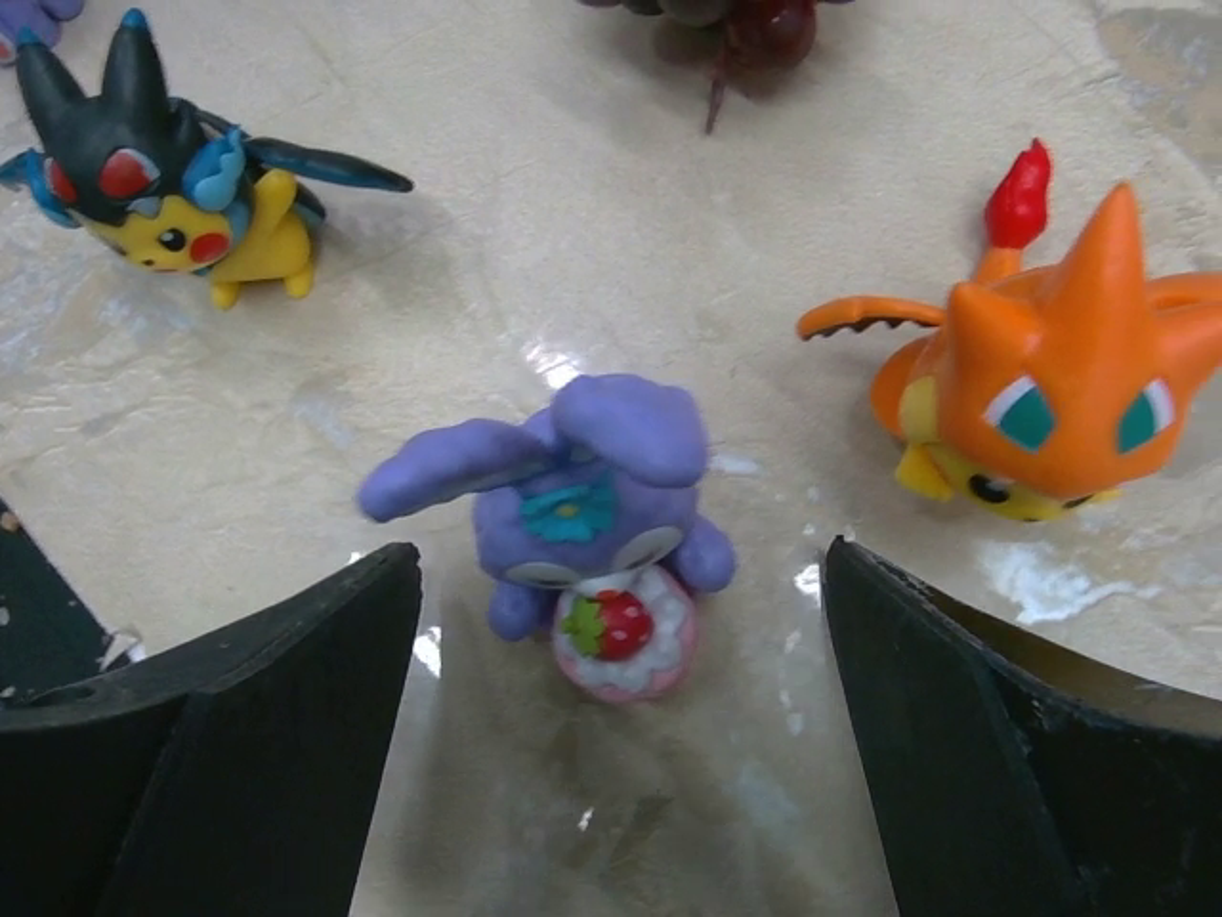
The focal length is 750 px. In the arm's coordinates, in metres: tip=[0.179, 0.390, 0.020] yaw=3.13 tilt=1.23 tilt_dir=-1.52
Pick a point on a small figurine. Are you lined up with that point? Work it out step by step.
Small figurine: at (1045, 396)
Where the gripper would land if lowered straight down: (619, 560)
Gap right in the image ≈ 0.066 m
Gap up in the image ≈ 0.010 m
Image right, in the arm's axes = (cos(yaw), sin(yaw)) = (cos(3.13), sin(3.13)) = (-1.000, 0.012)
Image up, in the arm's axes = (-sin(yaw), cos(yaw)) = (-0.012, -1.000)
Move = gap right · image right + gap up · image up = 0.066 · (-1.000, 0.012) + 0.010 · (-0.012, -1.000) = (-0.066, -0.009) m
Target = tip + move = (0.179, 0.390) + (-0.066, -0.009) = (0.113, 0.381) m
Length of the move = √((-0.066)² + (-0.009)²) = 0.067 m
Lined up (within 0.02 m)? 0.067 ≥ 0.02, so no
